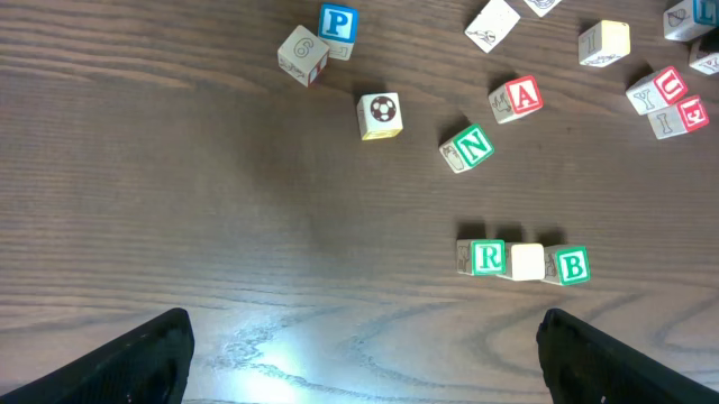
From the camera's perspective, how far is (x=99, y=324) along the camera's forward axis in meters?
0.277

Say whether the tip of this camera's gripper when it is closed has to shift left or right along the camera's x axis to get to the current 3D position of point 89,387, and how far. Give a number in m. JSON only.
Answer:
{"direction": "left", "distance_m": 0.049}

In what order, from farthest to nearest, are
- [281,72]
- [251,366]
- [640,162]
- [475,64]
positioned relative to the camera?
1. [640,162]
2. [475,64]
3. [281,72]
4. [251,366]

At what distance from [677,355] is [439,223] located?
282 mm

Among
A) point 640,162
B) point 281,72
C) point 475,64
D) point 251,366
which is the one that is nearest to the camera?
point 251,366

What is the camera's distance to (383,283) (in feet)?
1.037

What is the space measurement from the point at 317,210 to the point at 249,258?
0.068 m

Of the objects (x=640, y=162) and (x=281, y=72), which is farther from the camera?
(x=640, y=162)

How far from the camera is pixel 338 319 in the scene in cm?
30.7

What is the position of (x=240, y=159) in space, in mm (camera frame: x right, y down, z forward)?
(-101, -35, 303)

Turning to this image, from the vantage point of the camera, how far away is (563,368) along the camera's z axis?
0.263 ft

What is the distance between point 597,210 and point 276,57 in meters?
0.336

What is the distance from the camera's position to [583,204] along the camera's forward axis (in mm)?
355

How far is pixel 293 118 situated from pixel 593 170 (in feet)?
0.968

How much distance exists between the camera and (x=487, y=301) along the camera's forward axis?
33.1 cm

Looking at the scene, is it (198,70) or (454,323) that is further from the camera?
(454,323)

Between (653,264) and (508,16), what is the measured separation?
0.931ft

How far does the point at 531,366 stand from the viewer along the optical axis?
1.096 feet

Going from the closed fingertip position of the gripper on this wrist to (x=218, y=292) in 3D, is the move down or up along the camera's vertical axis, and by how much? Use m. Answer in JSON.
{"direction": "down", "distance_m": 0.039}

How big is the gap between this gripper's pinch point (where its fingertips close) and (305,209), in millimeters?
221

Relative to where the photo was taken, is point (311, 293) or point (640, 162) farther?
point (640, 162)

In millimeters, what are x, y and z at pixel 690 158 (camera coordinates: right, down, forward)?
(346, -46, 380)

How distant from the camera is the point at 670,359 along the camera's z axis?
1.179 feet

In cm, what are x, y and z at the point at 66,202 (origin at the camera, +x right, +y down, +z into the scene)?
(-22.8, 0.0, 27.9)

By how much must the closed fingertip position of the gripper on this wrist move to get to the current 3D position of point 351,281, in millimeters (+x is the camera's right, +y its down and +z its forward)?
(-9, 33, 216)

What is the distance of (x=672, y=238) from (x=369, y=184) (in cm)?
32.0

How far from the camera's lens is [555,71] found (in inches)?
14.17
